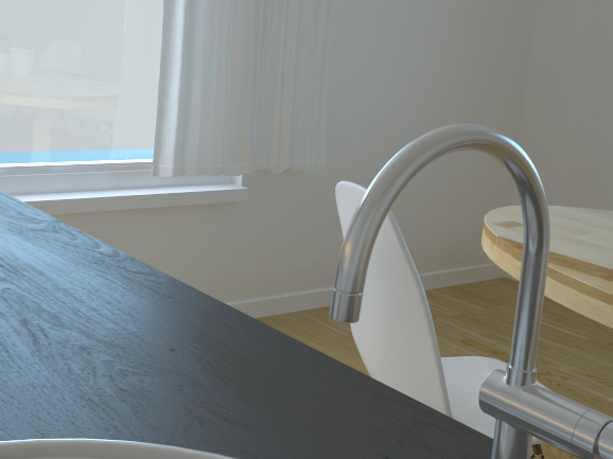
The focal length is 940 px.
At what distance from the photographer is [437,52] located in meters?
4.17

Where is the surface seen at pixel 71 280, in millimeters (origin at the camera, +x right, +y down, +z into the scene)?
(-217, 47, 866)

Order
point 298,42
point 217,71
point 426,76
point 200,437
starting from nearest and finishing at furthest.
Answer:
point 200,437, point 217,71, point 298,42, point 426,76

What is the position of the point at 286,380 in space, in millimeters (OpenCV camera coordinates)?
(-15, 107, 689)

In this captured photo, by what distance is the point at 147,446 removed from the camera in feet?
1.82

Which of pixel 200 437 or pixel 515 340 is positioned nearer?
pixel 515 340

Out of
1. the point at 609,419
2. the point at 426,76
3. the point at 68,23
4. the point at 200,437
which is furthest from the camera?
the point at 426,76

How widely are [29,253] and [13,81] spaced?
2.24 metres

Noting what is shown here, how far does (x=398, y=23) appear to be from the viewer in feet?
13.0

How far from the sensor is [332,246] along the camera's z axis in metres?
4.01

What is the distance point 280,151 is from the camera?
11.7 feet

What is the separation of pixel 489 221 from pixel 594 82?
2.16 metres

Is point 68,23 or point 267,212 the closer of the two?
point 68,23

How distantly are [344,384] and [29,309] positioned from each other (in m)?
0.27

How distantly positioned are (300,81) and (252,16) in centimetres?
38

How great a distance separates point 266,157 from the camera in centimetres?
355

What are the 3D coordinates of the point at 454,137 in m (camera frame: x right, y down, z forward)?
(0.07, -0.04, 0.44)

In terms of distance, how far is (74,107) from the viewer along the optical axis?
318 centimetres

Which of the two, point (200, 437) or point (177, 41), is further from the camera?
point (177, 41)

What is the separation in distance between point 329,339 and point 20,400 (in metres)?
3.08

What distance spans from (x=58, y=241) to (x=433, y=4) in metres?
3.35

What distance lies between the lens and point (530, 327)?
1.70 ft

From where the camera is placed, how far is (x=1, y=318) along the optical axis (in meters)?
0.75
